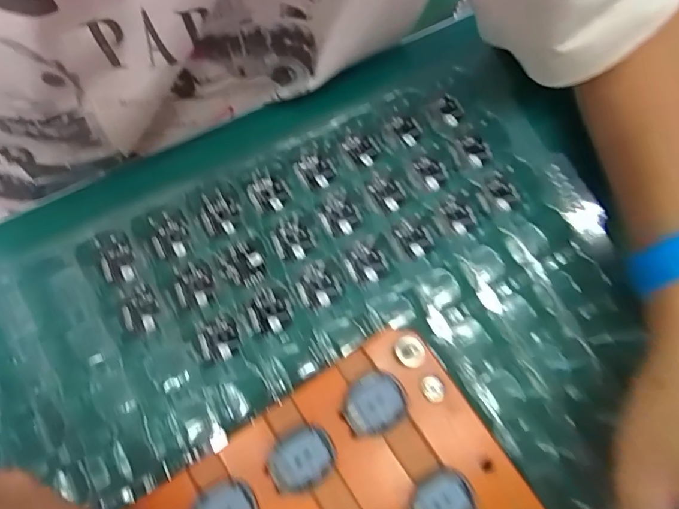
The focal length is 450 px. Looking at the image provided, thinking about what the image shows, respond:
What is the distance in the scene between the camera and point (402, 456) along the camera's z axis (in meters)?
0.210

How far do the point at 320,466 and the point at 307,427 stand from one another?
1.8cm

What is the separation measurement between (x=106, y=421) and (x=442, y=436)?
17.6cm

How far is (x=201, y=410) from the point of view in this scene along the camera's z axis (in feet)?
0.812

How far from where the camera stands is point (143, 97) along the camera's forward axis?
208 mm

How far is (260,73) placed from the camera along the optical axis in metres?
0.284

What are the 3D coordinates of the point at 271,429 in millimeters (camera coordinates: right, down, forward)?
(-31, 81, 211)

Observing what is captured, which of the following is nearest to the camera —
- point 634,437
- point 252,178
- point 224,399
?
point 634,437

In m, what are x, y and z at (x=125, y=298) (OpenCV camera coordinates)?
(-0.121, 0.025, 0.257)

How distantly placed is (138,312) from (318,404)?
0.118m

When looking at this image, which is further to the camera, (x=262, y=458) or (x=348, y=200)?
(x=348, y=200)

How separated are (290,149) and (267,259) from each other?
7.1 cm

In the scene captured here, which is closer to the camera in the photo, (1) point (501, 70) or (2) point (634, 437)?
(2) point (634, 437)

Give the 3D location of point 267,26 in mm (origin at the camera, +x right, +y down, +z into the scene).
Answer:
(-39, -123, 244)

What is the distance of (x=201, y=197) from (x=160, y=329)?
0.081 metres

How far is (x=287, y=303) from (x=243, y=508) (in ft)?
0.343

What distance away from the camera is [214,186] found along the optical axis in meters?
0.278

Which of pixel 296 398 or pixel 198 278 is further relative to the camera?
pixel 198 278

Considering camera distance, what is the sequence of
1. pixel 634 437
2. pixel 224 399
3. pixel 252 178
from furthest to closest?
pixel 252 178
pixel 224 399
pixel 634 437

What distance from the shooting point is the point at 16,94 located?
0.620 ft

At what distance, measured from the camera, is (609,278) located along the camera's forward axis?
0.805ft

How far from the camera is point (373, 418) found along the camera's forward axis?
21.1 cm

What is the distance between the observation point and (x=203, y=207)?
0.899 ft
